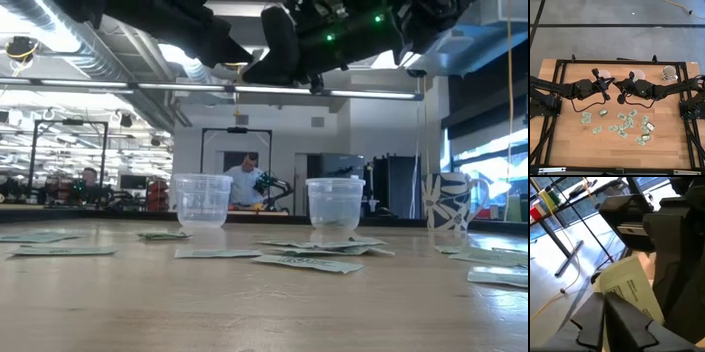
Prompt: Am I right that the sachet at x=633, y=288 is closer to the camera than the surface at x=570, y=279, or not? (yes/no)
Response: Yes.

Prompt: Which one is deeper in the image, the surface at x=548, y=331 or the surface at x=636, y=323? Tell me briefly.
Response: The surface at x=548, y=331 lies farther out.

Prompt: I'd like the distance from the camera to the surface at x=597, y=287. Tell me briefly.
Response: Close to 108 mm.

